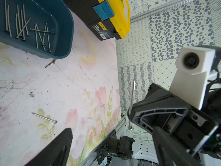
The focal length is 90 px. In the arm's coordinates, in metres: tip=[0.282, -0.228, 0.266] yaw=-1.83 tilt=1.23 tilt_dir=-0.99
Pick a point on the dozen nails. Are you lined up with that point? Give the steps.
Dozen nails: pixel (23, 27)
Spot straight below the gripper: (13, 122)
Gap right in the picture ≈ -0.036 m (measured parallel to the ground, though from here the point appears right of the landing spot)
Gap up in the picture ≈ 0.203 m
Picture right, in the arm's axes = (cos(yaw), sin(yaw)) = (cos(-1.83), sin(-1.83)) = (-0.256, -0.967)
Picture up, in the arm's axes = (-sin(yaw), cos(yaw)) = (0.967, -0.256)
Move = gap right × picture right + gap up × picture up = -0.036 × (-0.256, -0.967) + 0.203 × (0.967, -0.256) = (0.206, -0.017) m
Target = tip + move = (0.282, -0.228) + (0.206, -0.017) = (0.488, -0.245) m
Distance to move = √(0.206² + (-0.017)²) = 0.207 m
Lined up (within 0.02 m)? 0.207 ≥ 0.02, so no
